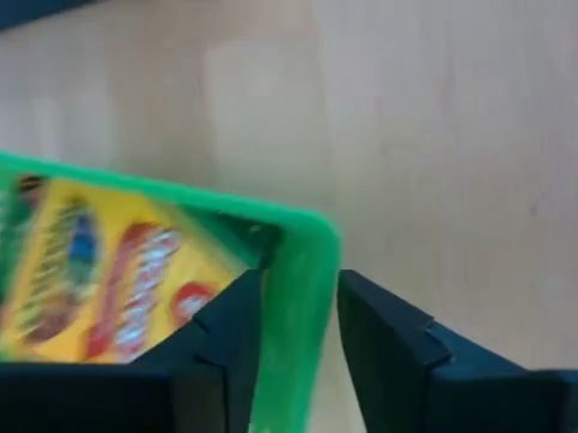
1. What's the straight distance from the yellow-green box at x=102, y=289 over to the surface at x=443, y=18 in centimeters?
15.6
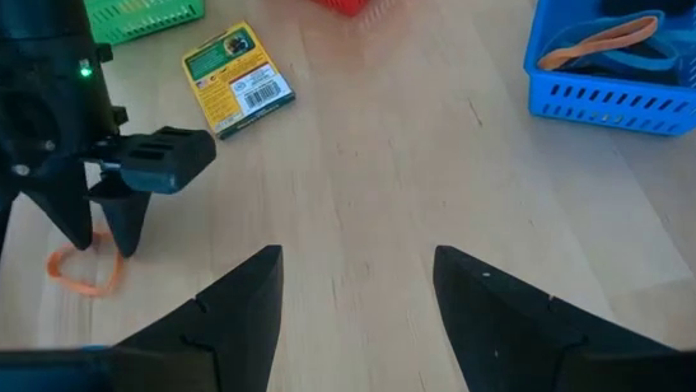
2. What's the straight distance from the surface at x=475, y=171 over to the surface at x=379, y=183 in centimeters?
6.5
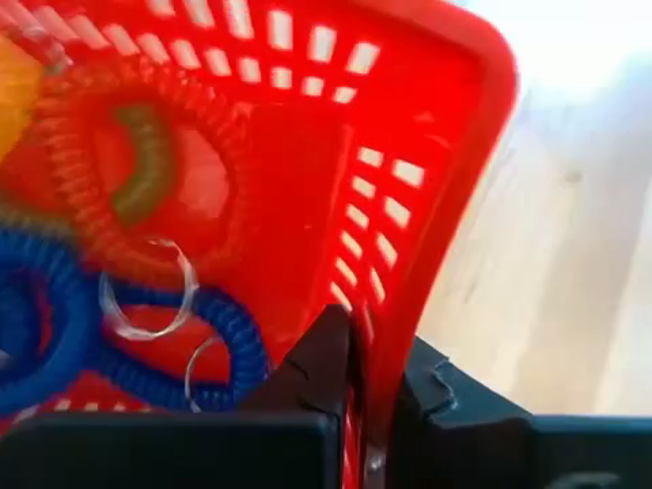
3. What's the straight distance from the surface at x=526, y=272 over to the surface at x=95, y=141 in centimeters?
18.6
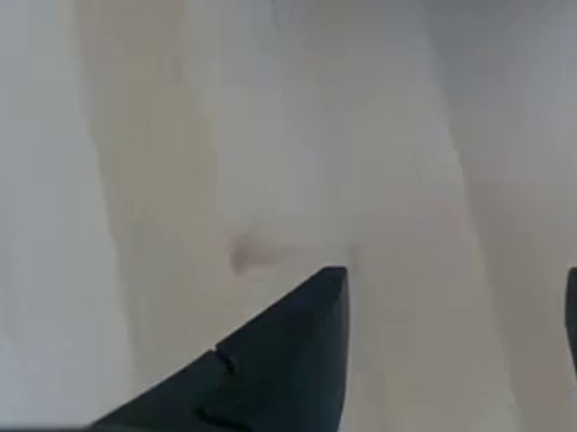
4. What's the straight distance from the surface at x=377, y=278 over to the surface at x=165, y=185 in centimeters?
9.2
